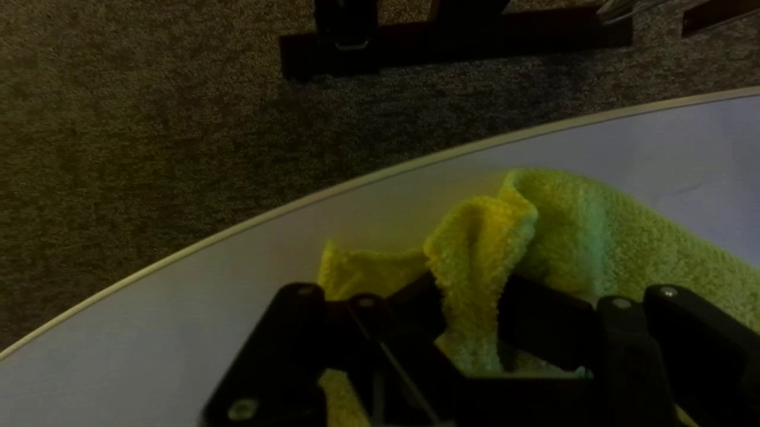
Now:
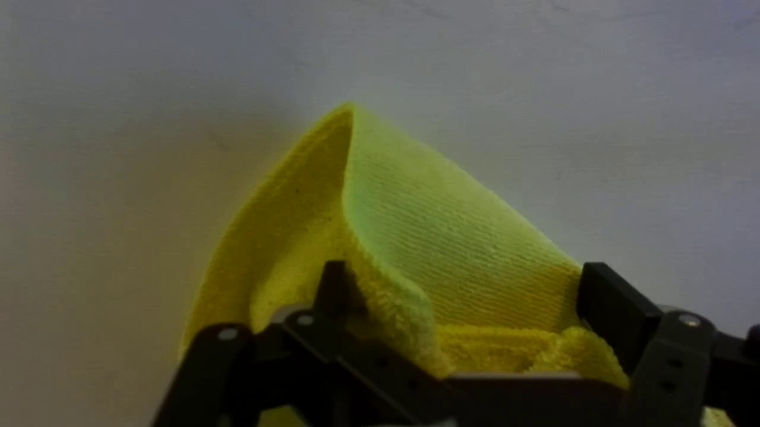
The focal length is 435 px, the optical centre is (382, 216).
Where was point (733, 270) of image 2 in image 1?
out of view
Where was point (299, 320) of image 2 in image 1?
on the gripper
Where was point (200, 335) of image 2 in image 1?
on the gripper
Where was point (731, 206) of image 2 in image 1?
out of view
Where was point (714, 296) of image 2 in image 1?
out of view
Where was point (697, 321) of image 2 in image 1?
on the gripper
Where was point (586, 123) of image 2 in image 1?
out of view
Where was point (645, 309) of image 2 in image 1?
on the gripper
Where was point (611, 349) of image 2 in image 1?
on the gripper
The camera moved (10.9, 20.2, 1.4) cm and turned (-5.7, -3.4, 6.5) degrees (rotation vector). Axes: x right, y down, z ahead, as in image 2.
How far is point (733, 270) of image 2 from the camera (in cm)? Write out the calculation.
Match in image 1: out of view, so can't triangulate
Estimated depth ≈ 18.9 cm
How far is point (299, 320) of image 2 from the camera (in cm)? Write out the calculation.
Match in image 1: it moves with the camera, so can't triangulate
Estimated depth ≈ 11.4 cm
